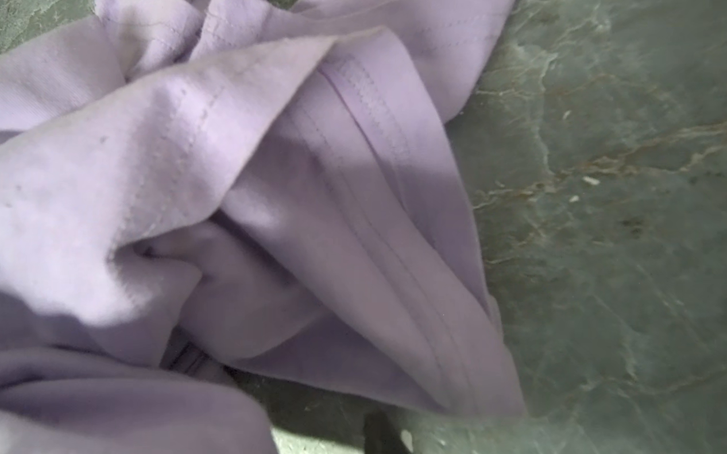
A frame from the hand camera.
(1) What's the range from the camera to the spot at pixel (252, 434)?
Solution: Maybe 8.7 cm.
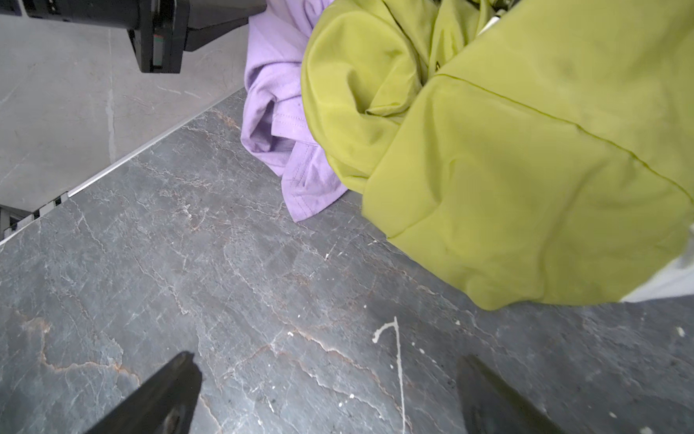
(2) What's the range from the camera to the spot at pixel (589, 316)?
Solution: Maybe 20.4 cm.
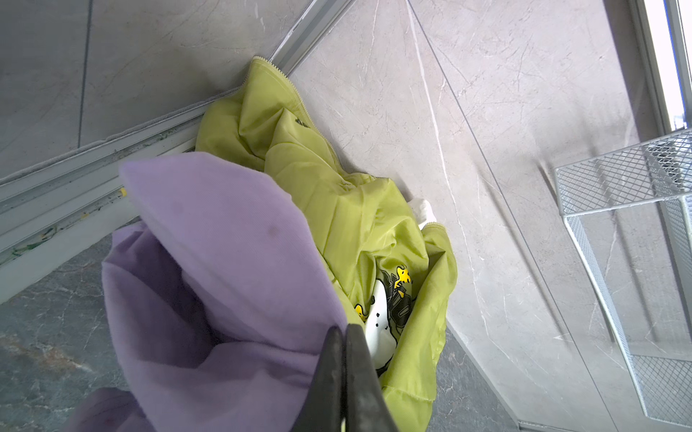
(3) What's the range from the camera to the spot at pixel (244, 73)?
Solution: Maybe 36.8 cm.
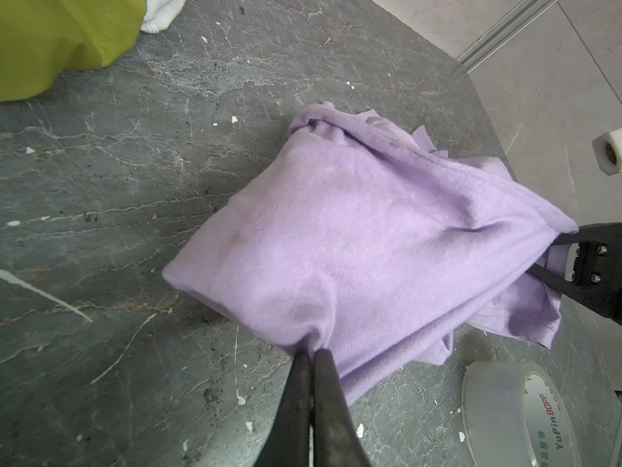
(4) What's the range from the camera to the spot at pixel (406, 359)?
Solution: Maybe 11.0 cm.
